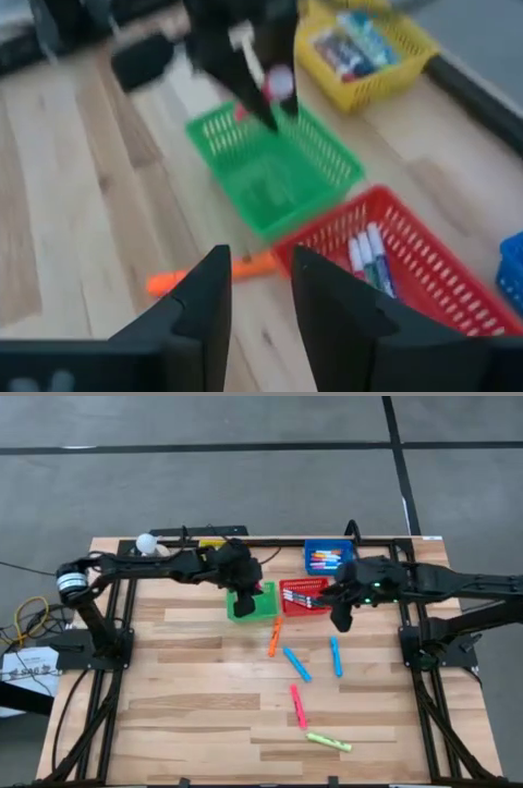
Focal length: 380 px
(1) What distance is the yellow basket at (370, 43) from the camera at in cm? Roughly is fine.
Solution: The photo places the yellow basket at (370, 43) at a depth of 45 cm.
(2) Depth estimate for the spot at pixel (38, 45), please. Measure in cm. Roughly is fine.
Solution: The camera is separated from the spot at pixel (38, 45) by 55 cm.
(3) which is nearer, the spot at pixel (495, 135) or the spot at pixel (375, 231)
Solution: Comparing the spot at pixel (495, 135) with the spot at pixel (375, 231), the nearer to the camera is the spot at pixel (375, 231).
(4) please estimate depth for the spot at pixel (249, 236)
Measure in cm. Roughly is fine.
Solution: The camera sees the spot at pixel (249, 236) at a depth of 38 cm.
(5) Are the camera and the spot at pixel (228, 118) separated by more than 50 cm? Write 1 for yes and 0 for no.
Solution: 0
(6) How far is the spot at pixel (287, 141) to the yellow basket at (370, 43) in cm? Roughly is fine.
Solution: The vector from the spot at pixel (287, 141) to the yellow basket at (370, 43) has a length of 15 cm.
